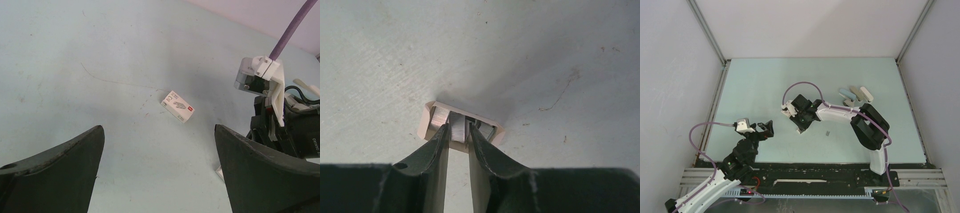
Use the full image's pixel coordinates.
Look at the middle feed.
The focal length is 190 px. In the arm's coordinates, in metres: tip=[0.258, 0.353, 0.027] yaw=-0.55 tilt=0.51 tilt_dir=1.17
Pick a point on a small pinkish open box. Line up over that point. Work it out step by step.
Small pinkish open box: at (425, 122)
Spot straight below the gripper: (459, 122)
Gap right in the image ≈ -0.026 m
Gap up in the image ≈ 0.003 m
Image right, in the arm's axes = (cos(yaw), sin(yaw)) = (cos(-0.55), sin(-0.55)) = (0.853, -0.523)
Image up, in the arm's axes = (-sin(yaw), cos(yaw)) = (0.523, 0.853)
Move = gap right × image right + gap up × image up = -0.026 × (0.853, -0.523) + 0.003 × (0.523, 0.853) = (-0.021, 0.016) m
New position = tip + move = (0.258, 0.353) + (-0.021, 0.016) = (0.237, 0.369) m
Distance to move = √((-0.021)² + 0.016²) = 0.026 m
Lined up to begin with (within 0.02 m)? 0.026 ≥ 0.02, so no
